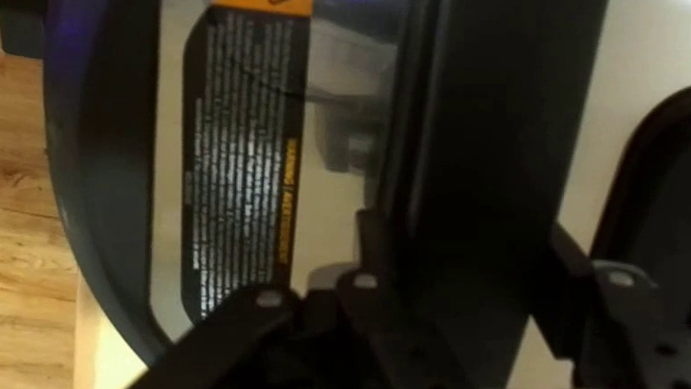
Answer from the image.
Which of the two, the surface at (464, 170) or the surface at (110, 249), is further from the camera?
Answer:
The surface at (110, 249).
Need to know the nearer one: the surface at (43, 244) or the surface at (594, 375).
Answer:
The surface at (594, 375).
From where this photo was taken, how far away is the surface at (481, 167)? (Unit: cm)
Answer:
13.8 centimeters.
